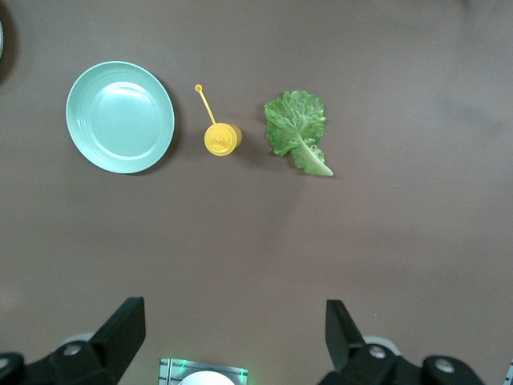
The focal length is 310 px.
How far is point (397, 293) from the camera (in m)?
0.647
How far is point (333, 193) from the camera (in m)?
0.608
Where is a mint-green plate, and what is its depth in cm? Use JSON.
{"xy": [120, 115], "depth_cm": 57.6}
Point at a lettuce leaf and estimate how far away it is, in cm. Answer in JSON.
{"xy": [294, 115], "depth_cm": 56.4}
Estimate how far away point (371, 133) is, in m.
0.585
